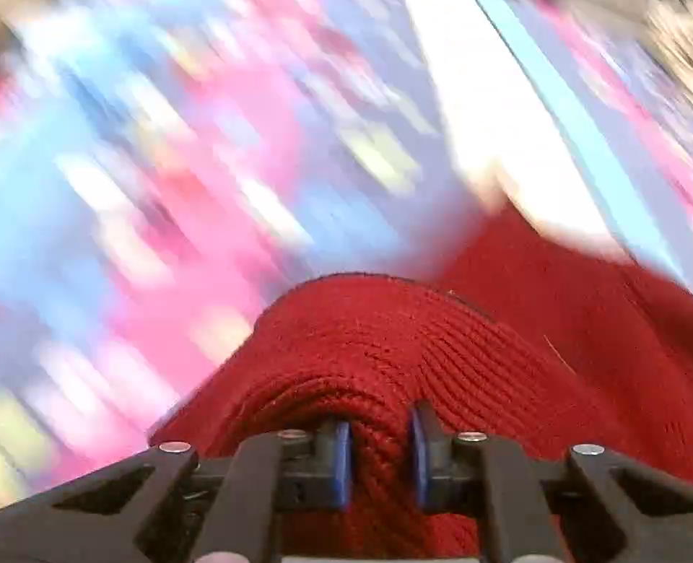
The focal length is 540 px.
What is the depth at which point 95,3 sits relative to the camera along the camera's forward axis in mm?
783

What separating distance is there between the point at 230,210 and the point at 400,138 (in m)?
0.261

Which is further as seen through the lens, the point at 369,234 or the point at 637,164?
the point at 637,164

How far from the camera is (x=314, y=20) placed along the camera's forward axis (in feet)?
2.885

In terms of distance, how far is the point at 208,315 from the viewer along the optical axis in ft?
1.381

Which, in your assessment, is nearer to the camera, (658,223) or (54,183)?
(54,183)

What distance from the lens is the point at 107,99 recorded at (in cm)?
59.0

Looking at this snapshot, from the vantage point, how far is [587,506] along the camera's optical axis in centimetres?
7.7

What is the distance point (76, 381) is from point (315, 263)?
9.23 inches

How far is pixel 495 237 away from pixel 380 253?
120mm

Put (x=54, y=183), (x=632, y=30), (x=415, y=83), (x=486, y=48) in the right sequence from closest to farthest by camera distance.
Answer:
(x=54, y=183) < (x=415, y=83) < (x=486, y=48) < (x=632, y=30)

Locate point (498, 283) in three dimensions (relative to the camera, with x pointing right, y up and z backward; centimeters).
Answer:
(13.9, -0.2, -48.1)

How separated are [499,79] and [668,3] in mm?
1606

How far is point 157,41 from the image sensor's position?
71.2cm

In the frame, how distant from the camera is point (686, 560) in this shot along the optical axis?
53 mm

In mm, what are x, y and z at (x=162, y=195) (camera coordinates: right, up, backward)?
(-182, 83, -503)

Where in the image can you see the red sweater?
[398,361]

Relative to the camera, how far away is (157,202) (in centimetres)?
49.6
